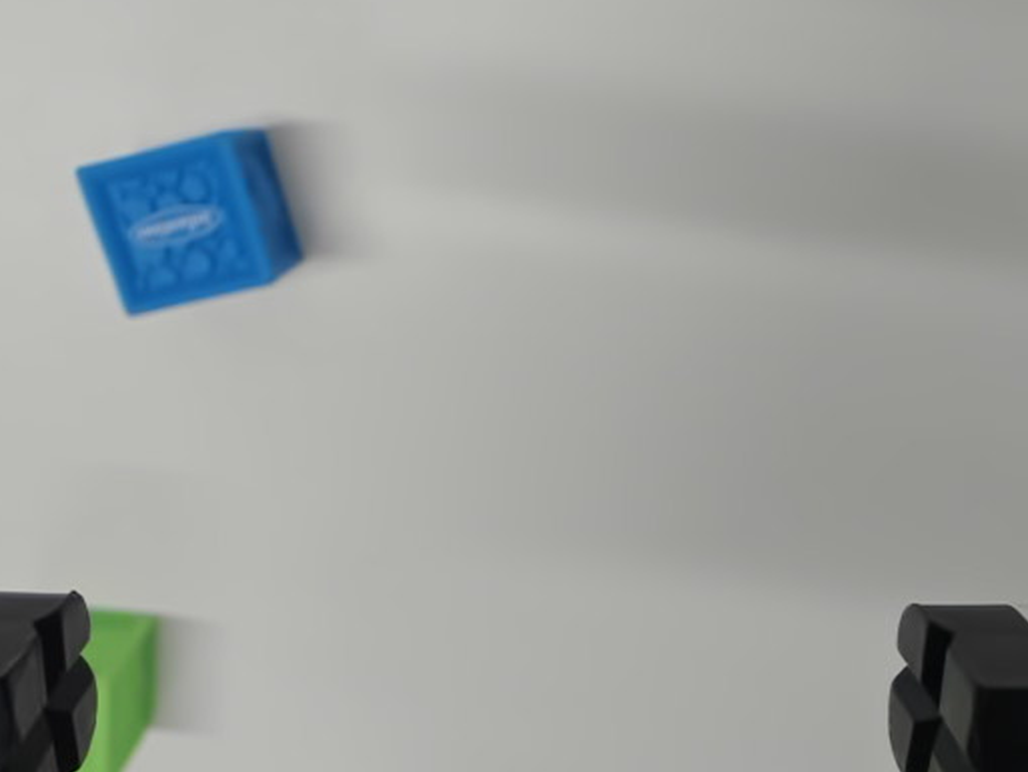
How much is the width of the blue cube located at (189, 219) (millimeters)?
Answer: 70 mm
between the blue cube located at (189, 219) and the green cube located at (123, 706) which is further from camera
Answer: The green cube
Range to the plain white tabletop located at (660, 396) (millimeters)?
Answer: 415 mm
